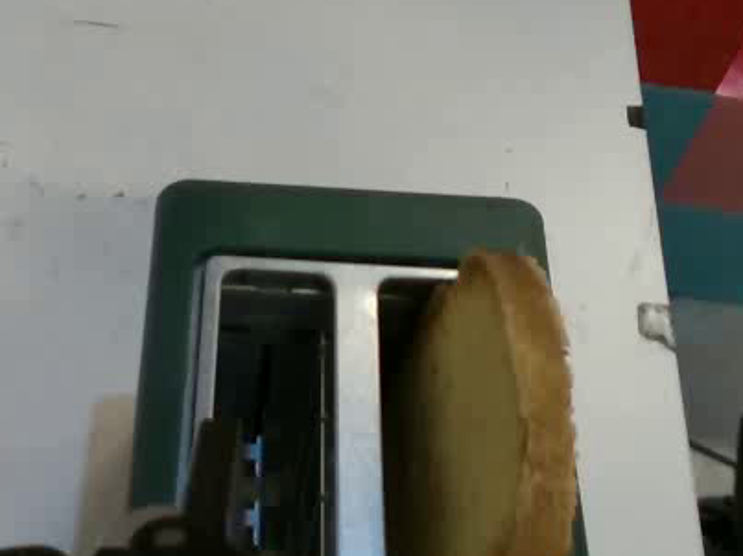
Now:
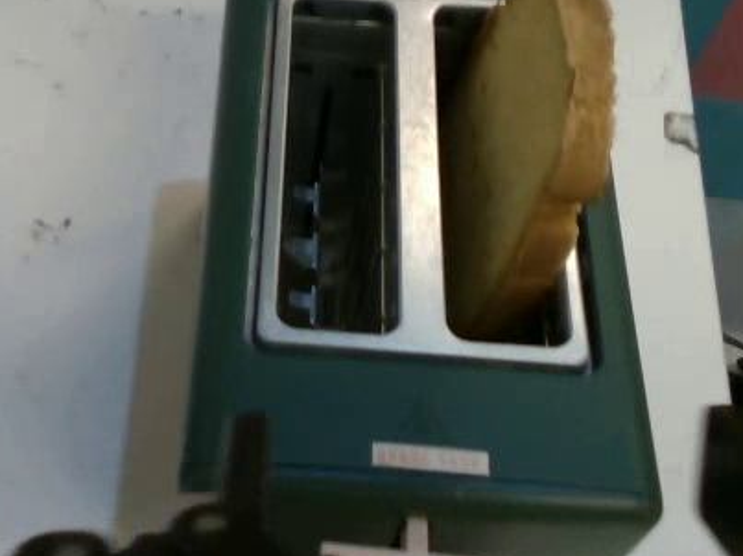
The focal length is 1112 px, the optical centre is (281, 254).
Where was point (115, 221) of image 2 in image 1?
[45, 448]
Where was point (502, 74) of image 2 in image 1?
[452, 371]
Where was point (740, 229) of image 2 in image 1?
[722, 332]
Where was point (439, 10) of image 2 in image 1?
[384, 282]
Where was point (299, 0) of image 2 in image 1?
[228, 273]
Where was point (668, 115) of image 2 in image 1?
[641, 306]
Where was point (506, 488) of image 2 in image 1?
out of view
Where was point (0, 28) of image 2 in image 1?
out of view
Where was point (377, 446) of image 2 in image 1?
out of view
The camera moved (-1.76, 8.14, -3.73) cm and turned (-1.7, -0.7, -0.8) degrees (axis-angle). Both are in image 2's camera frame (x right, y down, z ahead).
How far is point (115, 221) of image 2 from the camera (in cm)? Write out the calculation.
In image 1: (45, 448)
Lens distortion: small
Corrected for the turn = (45, 448) rotated by (1.7, 0.7, 0.8) degrees = (58, 411)
Parallax in y = 411 - 221 = 190 px
Pixels from centre = 411 - 254 = 157 px
Depth = (focal length · move down - pixels from centre · move ahead) / parallax = (1112 · 8.14 - 157 · (-3.73)) / 190 = (9051.68 - (-585.61)) / 190 = 9637.29 / 190 = 50.7 cm
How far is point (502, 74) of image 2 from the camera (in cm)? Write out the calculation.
In image 1: (452, 371)
Lens distortion: small
Corrected for the turn = (452, 371) rotated by (1.7, 0.7, 0.8) degrees = (464, 340)
Parallax in y = 340 - 74 = 266 px
Pixels from centre = 340 - 254 = 86 px
Depth = (focal length · move down - pixels from centre · move ahead) / parallax = (1112 · 8.14 - 86 · (-3.73)) / 266 = (9051.68 - (-320.78)) / 266 = 9372.46 / 266 = 35.2 cm
